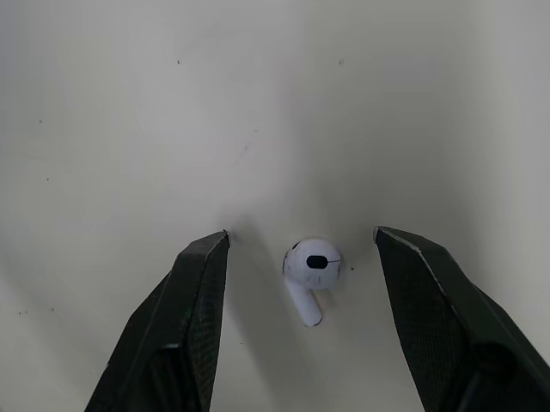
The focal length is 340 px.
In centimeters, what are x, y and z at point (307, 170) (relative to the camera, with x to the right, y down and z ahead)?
(0.9, -1.1, 9.9)

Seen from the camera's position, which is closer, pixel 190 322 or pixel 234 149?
pixel 190 322

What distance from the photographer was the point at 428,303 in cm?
7.0

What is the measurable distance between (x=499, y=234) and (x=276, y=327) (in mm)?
77

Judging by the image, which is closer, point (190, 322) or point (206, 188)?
point (190, 322)

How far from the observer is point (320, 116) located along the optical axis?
0.312 ft

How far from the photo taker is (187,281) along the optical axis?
0.07 meters

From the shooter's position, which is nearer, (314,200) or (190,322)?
(190,322)

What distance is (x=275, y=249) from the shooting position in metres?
0.11

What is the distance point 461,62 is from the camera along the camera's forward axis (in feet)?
0.30

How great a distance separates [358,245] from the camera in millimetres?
104

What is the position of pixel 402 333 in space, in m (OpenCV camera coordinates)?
(0.033, 0.033, 0.087)

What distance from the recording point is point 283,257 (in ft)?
0.35

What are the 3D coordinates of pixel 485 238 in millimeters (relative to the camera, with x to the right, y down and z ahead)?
(65, 10, 104)

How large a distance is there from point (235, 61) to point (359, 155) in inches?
1.72

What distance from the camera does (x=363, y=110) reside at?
0.09 metres

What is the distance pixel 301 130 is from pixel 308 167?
0.01m

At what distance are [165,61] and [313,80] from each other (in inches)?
1.64

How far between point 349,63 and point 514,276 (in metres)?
0.09

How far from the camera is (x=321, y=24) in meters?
0.09

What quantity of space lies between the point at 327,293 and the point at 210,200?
48mm
